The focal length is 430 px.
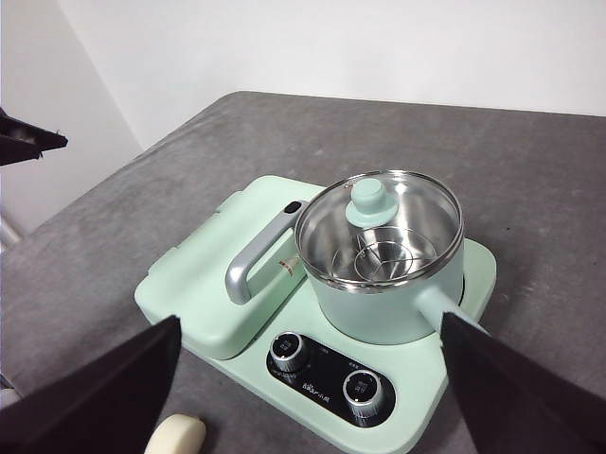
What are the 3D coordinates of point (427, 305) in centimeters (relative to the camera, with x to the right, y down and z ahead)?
(9.6, 6.6, 35.2)

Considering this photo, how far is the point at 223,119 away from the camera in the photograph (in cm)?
100.3

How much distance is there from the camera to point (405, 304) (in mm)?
359

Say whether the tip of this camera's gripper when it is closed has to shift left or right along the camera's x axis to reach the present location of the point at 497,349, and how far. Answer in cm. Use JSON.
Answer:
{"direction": "right", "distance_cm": 4.2}

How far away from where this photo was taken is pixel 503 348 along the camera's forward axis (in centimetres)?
9.9

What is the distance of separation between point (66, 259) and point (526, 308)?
702 mm

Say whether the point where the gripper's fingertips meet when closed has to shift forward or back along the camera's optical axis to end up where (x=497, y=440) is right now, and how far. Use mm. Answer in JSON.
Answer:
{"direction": "back", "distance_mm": 31}

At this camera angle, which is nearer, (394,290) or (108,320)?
(394,290)

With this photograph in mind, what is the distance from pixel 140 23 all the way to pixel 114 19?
117 millimetres

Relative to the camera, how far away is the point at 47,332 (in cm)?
60.9

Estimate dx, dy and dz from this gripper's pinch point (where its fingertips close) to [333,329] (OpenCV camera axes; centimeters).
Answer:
(2.2, 7.5, 30.7)

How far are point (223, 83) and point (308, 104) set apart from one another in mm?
302

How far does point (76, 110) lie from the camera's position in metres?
1.42

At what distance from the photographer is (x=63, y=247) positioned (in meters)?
0.76

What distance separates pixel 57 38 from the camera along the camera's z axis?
1313mm

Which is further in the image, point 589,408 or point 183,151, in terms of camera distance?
point 183,151

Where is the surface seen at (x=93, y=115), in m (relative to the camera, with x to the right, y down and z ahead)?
(-0.742, -0.376, 1.466)

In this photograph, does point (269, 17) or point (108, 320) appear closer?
point (108, 320)

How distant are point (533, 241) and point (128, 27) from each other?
1188 mm

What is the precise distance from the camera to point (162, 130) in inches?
57.68

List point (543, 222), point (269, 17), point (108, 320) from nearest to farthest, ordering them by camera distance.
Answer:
point (543, 222) < point (108, 320) < point (269, 17)

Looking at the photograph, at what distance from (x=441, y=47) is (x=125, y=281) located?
653mm

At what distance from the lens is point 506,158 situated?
646mm

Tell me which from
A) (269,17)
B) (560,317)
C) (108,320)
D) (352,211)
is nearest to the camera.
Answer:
(352,211)

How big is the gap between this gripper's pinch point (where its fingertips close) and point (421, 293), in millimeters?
250

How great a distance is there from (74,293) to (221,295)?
335 millimetres

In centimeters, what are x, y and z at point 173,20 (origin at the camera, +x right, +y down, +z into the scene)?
(-34.4, -51.8, 108.0)
